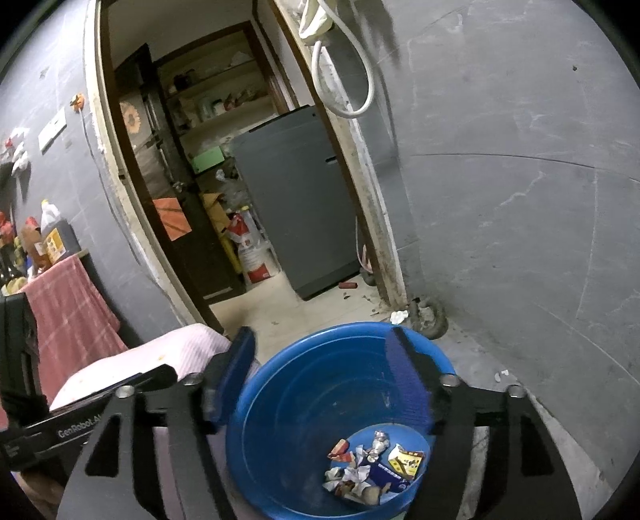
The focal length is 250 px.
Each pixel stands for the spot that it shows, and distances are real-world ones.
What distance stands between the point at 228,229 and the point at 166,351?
1.396 meters

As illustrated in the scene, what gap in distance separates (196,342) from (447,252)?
2.194 ft

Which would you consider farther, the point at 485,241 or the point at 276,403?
the point at 485,241

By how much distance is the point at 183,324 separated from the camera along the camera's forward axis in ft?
2.418

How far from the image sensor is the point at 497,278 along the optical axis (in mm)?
471

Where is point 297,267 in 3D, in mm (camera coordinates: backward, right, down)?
(-1161, -94, 3)

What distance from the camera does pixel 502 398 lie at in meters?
0.064

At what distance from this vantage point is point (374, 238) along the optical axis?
0.823 m

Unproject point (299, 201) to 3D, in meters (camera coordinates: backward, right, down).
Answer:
(-1.049, -0.081, -0.286)

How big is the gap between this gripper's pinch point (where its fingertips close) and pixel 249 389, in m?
0.231

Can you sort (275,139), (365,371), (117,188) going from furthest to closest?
(275,139) → (117,188) → (365,371)

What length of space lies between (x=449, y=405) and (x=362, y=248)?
1.139m

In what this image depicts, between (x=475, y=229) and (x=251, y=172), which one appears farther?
(x=251, y=172)

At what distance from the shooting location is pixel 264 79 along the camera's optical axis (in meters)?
1.499

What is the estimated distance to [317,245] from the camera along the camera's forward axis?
45.03 inches

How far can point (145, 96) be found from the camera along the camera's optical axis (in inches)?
39.61

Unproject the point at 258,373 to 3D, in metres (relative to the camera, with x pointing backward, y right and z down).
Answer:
(-0.316, -0.083, 0.150)

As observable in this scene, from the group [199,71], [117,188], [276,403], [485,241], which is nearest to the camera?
[276,403]

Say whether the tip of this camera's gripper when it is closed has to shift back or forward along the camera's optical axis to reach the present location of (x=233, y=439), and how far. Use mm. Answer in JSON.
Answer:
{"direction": "forward", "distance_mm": 96}

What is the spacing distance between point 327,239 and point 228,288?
32.71 inches

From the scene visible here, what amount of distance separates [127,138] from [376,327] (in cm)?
95.1

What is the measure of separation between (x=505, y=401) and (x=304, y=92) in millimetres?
1659

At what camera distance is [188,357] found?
260mm

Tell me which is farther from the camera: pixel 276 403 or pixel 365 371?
pixel 365 371

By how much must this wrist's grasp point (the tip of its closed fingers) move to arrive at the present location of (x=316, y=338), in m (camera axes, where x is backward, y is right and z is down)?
(-0.212, -0.003, 0.066)

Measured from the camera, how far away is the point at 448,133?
1.413 feet

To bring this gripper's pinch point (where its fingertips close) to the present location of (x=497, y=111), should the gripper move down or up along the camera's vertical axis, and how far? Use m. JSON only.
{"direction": "up", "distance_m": 0.306}
